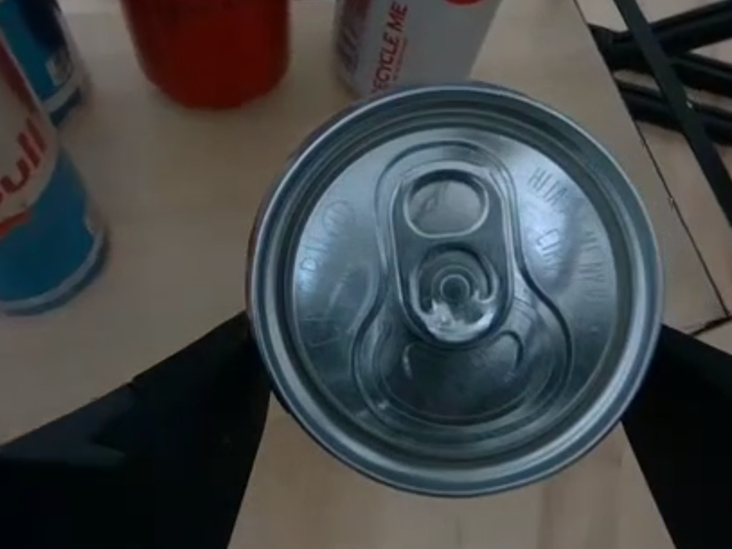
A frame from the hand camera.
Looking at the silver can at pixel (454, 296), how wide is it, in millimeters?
Probably around 57 mm.
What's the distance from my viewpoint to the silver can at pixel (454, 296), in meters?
About 0.081 m.
